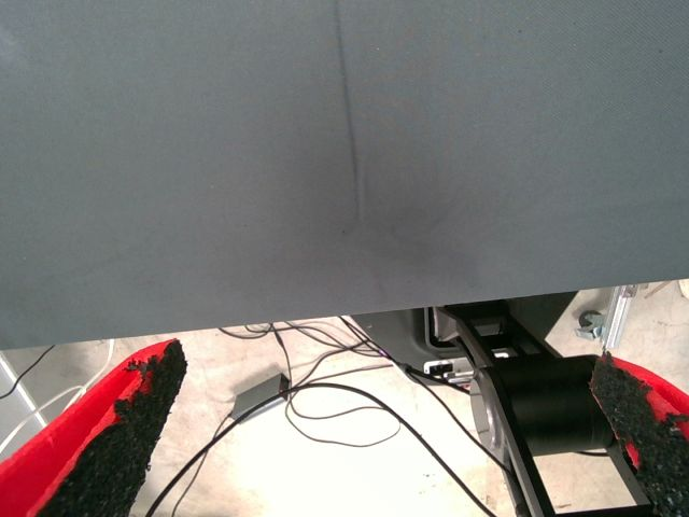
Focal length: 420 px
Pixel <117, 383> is 19.0 centimetres above the table.
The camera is 24.8 centimetres above the table.
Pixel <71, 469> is 20.8 centimetres above the table.
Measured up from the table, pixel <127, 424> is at 19.7 centimetres.
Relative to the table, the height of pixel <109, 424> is 20.0 centimetres.
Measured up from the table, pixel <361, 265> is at 0.0 centimetres.
